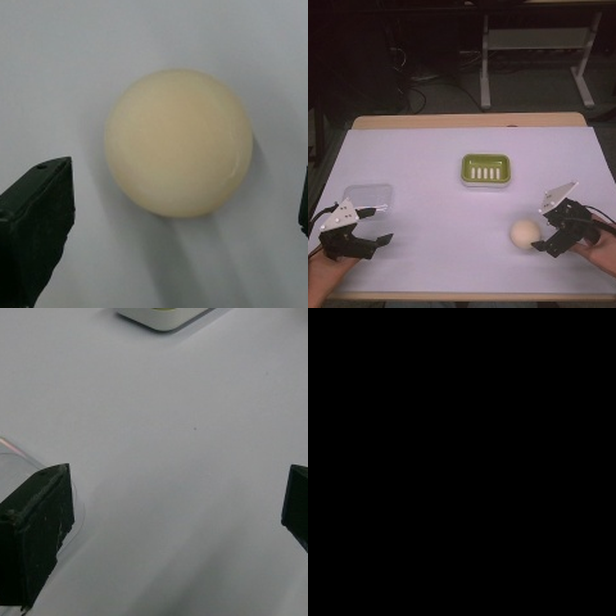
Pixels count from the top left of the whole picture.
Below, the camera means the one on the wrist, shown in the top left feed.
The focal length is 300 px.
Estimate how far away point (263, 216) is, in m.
0.15
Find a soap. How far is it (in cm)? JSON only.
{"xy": [179, 142], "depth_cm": 12.9}
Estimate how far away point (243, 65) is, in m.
0.17
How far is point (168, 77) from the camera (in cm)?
13.9
